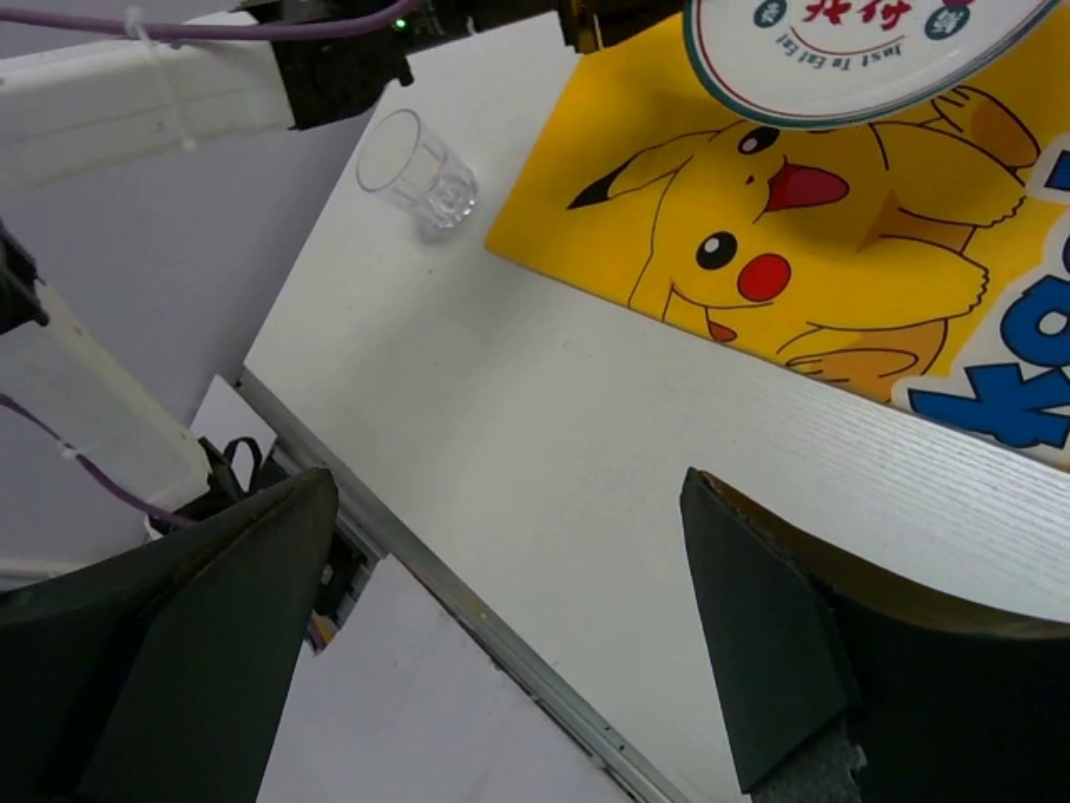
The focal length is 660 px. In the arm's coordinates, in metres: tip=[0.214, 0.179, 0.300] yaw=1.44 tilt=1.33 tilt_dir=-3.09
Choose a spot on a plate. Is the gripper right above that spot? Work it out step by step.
Plate: pixel (789, 62)
Spot straight below the gripper: (819, 597)
Error right in the image: about 0.053 m (as if seen from straight overhead; perspective puts the point's pixel left of the landing spot)
Error up in the image: about 0.260 m
Image right, in the arm's axes = (cos(yaw), sin(yaw)) = (cos(1.44), sin(1.44)) = (0.130, 0.991)
Image up, in the arm's axes = (-sin(yaw), cos(yaw)) = (-0.991, 0.130)
Move = error right * image right + error up * image up = 0.053 * (0.130, 0.991) + 0.260 * (-0.991, 0.130) = (-0.251, 0.086) m
Target = tip + move = (0.214, 0.179) + (-0.251, 0.086) = (-0.037, 0.265) m
Distance to move = sqrt((-0.251)^2 + 0.086^2) = 0.265 m
Lined up (within 0.02 m)? 0.265 >= 0.02, so no
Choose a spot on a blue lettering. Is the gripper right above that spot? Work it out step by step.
Blue lettering: pixel (1008, 409)
Spot straight below the gripper: (819, 597)
Error right in the image: about 0.108 m
Error up in the image: about 0.088 m
Image right, in the arm's axes = (cos(yaw), sin(yaw)) = (cos(1.44), sin(1.44)) = (0.130, 0.991)
Image up, in the arm's axes = (-sin(yaw), cos(yaw)) = (-0.991, 0.130)
Move = error right * image right + error up * image up = 0.108 * (0.130, 0.991) + 0.088 * (-0.991, 0.130) = (-0.073, 0.118) m
Target = tip + move = (0.214, 0.179) + (-0.073, 0.118) = (0.141, 0.297) m
Distance to move = sqrt((-0.073)^2 + 0.118^2) = 0.139 m
Lined up (within 0.02 m)? 0.139 >= 0.02, so no
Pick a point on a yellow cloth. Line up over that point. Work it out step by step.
Yellow cloth: pixel (863, 255)
Spot straight below the gripper: (819, 597)
Error right in the image: about 0.058 m
Error up in the image: about 0.200 m
Image right, in the arm's axes = (cos(yaw), sin(yaw)) = (cos(1.44), sin(1.44)) = (0.130, 0.991)
Image up, in the arm's axes = (-sin(yaw), cos(yaw)) = (-0.991, 0.130)
Move = error right * image right + error up * image up = 0.058 * (0.130, 0.991) + 0.200 * (-0.991, 0.130) = (-0.191, 0.083) m
Target = tip + move = (0.214, 0.179) + (-0.191, 0.083) = (0.023, 0.262) m
Distance to move = sqrt((-0.191)^2 + 0.083^2) = 0.208 m
Lined up before moving (within 0.02 m)? 0.208 >= 0.02, so no
